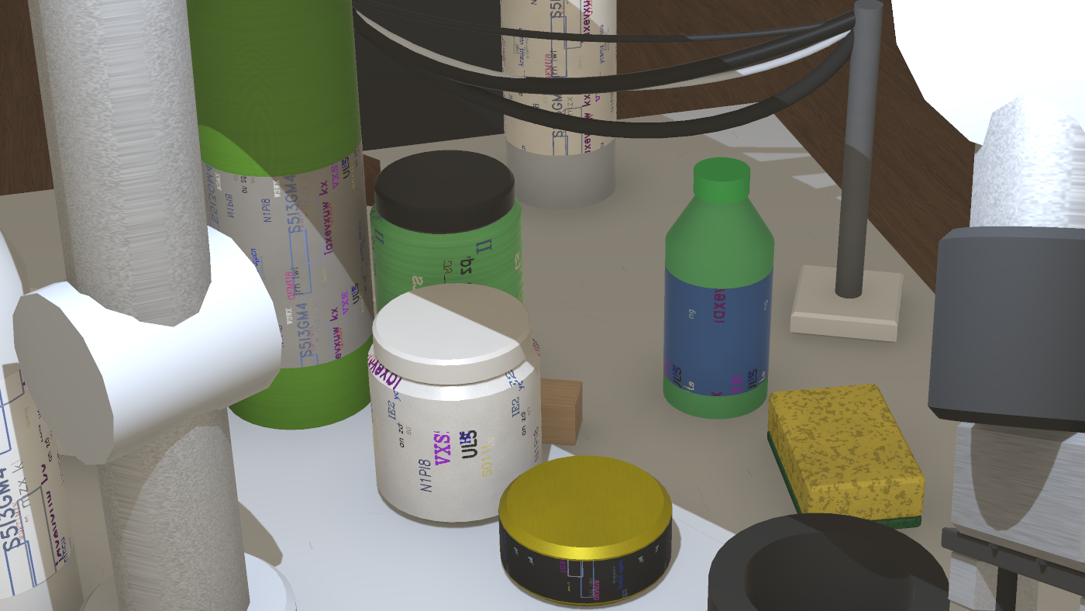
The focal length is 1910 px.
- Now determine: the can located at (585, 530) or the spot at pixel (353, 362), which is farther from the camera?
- The spot at pixel (353, 362)
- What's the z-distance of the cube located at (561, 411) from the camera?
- 1026 millimeters
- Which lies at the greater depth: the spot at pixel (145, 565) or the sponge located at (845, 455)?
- The sponge located at (845, 455)
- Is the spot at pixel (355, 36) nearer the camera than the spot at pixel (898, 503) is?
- Nope
